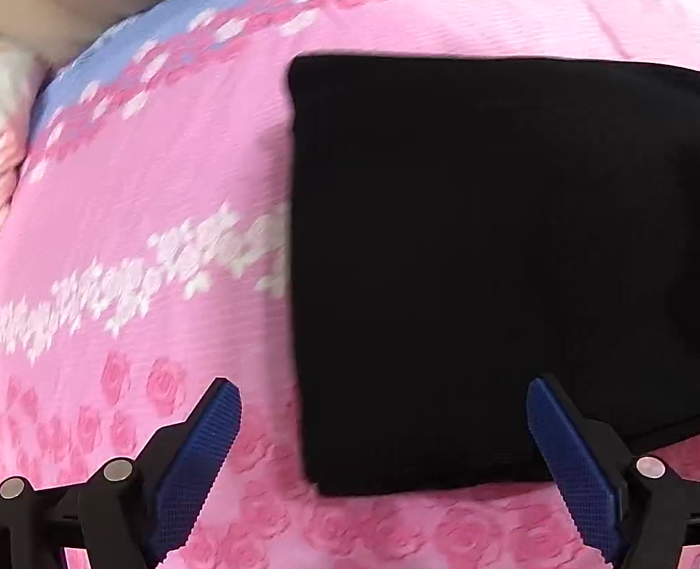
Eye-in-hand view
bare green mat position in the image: bare green mat not found
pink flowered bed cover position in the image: (180, 143)
